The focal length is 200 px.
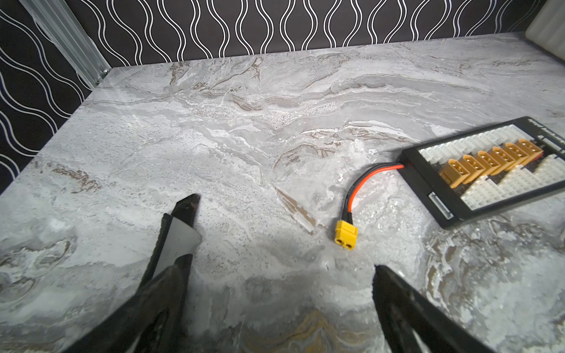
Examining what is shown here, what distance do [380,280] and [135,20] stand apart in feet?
1.594

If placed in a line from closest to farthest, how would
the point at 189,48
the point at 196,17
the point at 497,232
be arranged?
the point at 497,232, the point at 196,17, the point at 189,48

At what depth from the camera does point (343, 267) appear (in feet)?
0.476

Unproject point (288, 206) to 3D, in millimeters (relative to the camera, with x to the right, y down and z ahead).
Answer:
(5, 23, 174)

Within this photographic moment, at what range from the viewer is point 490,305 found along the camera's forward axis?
13.1 cm

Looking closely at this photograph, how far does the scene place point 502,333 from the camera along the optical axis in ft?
0.405

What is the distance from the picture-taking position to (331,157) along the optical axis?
0.204m

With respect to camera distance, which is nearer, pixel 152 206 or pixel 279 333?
pixel 279 333

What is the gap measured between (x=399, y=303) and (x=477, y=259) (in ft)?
0.393

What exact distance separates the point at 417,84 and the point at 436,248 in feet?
0.735

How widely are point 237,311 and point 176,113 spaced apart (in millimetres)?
228

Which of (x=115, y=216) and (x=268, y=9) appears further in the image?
(x=268, y=9)

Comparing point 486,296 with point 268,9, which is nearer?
point 486,296

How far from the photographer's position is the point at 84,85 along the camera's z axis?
324mm

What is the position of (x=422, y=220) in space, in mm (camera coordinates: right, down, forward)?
(112, 33, 164)

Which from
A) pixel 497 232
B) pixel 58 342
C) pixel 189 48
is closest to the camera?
pixel 58 342

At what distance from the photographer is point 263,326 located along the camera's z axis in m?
0.127

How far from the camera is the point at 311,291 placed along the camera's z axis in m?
0.137

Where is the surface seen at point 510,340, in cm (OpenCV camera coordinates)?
(13.1, 8.8, 12.2)

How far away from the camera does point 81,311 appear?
5.26 inches

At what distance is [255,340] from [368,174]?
14.7 cm

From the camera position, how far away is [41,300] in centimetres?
13.8

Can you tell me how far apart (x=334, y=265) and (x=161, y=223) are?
134 millimetres
